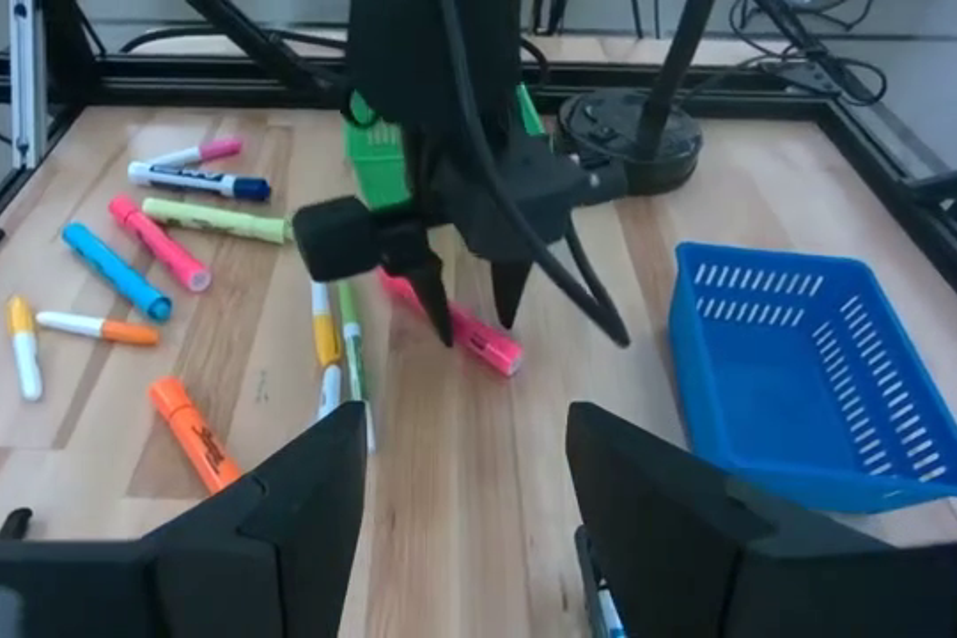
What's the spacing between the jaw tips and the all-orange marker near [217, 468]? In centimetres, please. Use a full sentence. The all-orange marker near [217, 468] lies roughly 22.5 cm from the fingertips.
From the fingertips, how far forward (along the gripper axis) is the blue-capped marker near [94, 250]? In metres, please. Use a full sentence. Moving straight along its axis, the tool tip reaches the level of the blue-capped marker near [94, 250] after 0.301 m.
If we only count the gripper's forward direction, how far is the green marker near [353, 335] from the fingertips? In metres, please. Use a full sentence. Measured along the approach axis, the fingertips are short of the green marker near [353, 335] by 0.240 m.
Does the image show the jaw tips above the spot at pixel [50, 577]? Yes.
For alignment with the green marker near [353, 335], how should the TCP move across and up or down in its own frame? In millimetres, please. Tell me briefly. You'd move 48 mm left and 80 mm down.
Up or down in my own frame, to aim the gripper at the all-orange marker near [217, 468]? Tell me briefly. Move down.
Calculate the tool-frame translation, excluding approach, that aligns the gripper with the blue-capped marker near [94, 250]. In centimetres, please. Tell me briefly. It's 23.6 cm left and 4.0 cm down.
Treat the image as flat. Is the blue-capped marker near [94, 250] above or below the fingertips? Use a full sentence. In the image, the blue-capped marker near [94, 250] is above the fingertips.
